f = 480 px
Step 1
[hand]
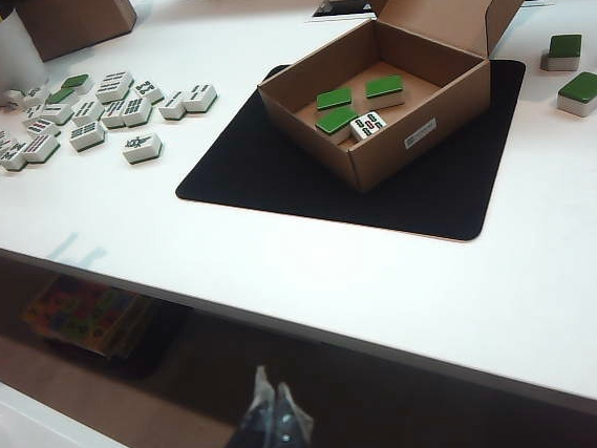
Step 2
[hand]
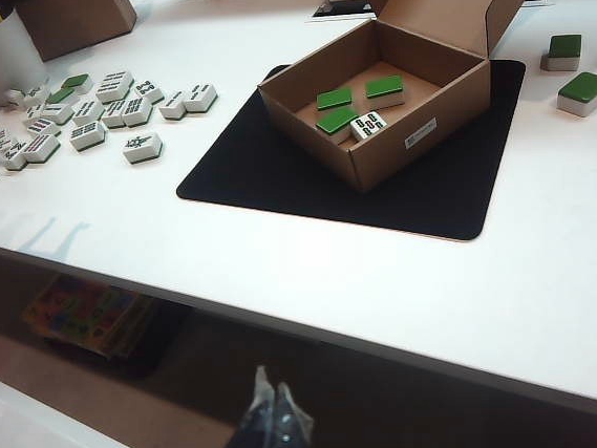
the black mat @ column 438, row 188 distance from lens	47 centimetres
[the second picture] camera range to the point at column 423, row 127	49 centimetres
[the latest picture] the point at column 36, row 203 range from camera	67 centimetres
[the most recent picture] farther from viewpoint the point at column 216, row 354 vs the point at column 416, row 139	the point at column 216, row 354
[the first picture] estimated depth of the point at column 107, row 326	130 centimetres
